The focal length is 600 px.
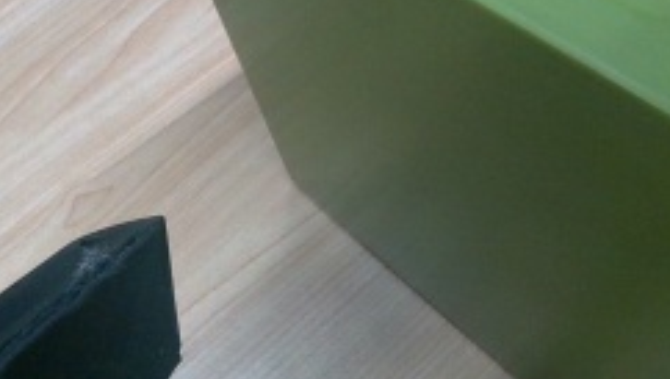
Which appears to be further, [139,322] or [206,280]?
[206,280]

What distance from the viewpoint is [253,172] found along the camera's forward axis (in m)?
0.230

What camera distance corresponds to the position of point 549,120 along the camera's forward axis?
0.260 feet

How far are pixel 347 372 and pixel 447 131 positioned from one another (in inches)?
4.10

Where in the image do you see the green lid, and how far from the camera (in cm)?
(538, 156), 8.7 cm

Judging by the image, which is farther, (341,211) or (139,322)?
(341,211)

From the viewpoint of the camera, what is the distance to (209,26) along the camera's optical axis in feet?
0.909

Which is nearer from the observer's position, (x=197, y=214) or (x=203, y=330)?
(x=203, y=330)

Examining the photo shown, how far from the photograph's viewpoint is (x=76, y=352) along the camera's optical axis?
0.069 m

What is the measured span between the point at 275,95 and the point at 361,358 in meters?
0.083

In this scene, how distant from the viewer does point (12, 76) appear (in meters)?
0.282

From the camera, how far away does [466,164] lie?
107 millimetres

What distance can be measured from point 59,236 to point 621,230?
0.671ft

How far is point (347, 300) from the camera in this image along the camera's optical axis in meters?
0.195

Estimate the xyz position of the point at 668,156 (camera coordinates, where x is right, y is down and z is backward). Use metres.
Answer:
(0.038, -0.004, -0.066)

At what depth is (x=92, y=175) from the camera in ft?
0.796

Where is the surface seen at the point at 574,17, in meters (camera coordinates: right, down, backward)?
(0.029, -0.021, -0.072)

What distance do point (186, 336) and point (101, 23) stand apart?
0.537 ft
